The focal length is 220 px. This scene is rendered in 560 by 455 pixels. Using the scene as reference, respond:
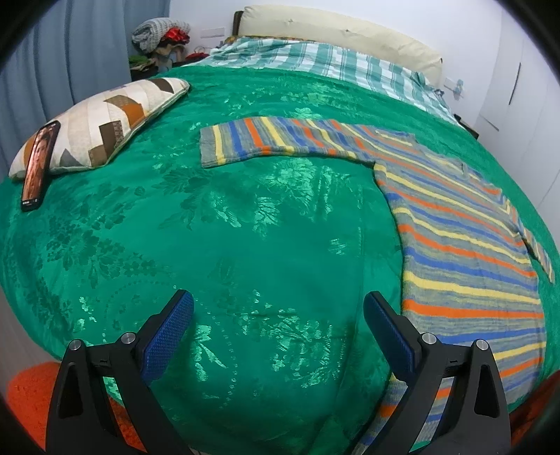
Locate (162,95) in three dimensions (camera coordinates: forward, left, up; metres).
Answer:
(0.328, 0.233, 0.280)

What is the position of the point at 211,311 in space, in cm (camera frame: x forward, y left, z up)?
(12.9, 4.3, -5.1)

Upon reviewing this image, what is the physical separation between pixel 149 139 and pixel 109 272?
0.791 feet

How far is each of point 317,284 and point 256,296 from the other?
4.5cm

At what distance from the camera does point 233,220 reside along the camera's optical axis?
18.0 cm

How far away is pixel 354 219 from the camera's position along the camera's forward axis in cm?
19.5

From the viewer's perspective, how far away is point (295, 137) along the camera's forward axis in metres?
0.295

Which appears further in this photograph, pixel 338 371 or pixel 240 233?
pixel 240 233

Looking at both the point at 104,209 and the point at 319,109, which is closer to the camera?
the point at 104,209

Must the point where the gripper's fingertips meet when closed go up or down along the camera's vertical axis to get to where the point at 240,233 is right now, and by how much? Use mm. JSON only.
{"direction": "up", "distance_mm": 34}

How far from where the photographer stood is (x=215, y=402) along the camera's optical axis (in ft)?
0.311

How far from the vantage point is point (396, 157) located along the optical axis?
0.308 metres

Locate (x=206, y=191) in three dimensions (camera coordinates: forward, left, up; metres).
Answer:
(0.200, 0.069, 0.040)

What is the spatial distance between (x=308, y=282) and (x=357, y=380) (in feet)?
0.260

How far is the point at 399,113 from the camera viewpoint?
538 mm

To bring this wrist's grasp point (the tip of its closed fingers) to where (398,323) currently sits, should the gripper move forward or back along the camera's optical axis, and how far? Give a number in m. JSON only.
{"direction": "back", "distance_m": 0.051}

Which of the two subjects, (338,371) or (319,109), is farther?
(319,109)

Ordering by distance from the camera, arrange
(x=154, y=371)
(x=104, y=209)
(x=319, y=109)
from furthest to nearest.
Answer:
(x=319, y=109), (x=104, y=209), (x=154, y=371)

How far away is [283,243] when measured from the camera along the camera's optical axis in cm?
16.9

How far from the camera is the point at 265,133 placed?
0.290m

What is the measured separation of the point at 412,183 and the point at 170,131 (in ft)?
1.248

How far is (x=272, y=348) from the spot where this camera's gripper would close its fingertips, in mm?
38

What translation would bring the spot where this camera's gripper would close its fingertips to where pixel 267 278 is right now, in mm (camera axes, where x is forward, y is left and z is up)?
(18, 7, 3)

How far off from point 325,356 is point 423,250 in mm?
148

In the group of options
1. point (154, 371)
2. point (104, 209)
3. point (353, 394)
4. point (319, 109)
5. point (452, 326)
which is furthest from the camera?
point (319, 109)

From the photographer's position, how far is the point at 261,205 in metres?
0.194

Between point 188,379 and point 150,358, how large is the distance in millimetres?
58
